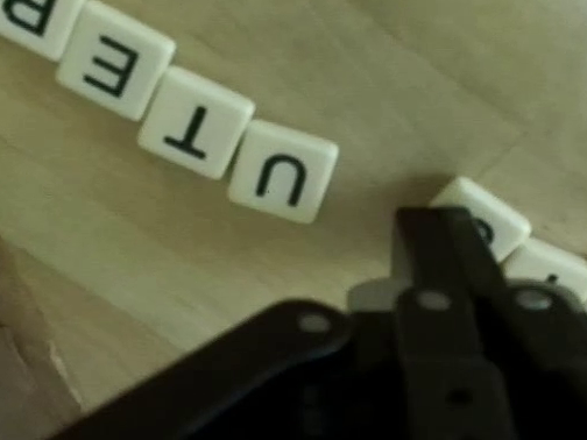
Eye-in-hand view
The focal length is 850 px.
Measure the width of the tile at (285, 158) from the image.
The tile at (285, 158): about 0.019 m.
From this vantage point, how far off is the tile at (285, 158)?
0.169 m from the camera.
